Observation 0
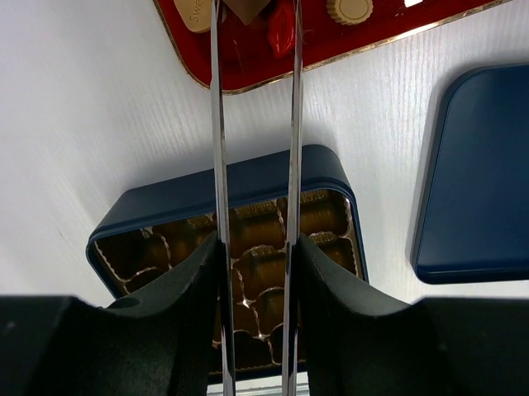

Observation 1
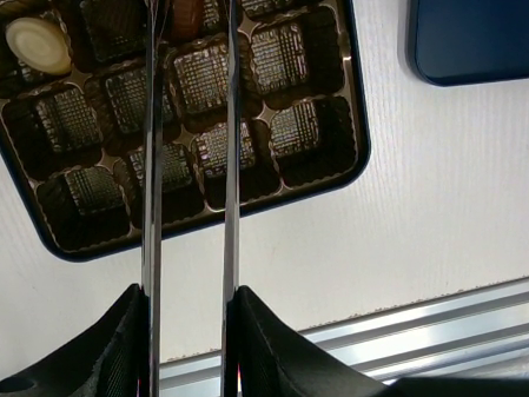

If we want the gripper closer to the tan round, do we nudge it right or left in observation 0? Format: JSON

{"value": "right"}

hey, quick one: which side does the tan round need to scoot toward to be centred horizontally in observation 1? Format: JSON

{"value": "right"}

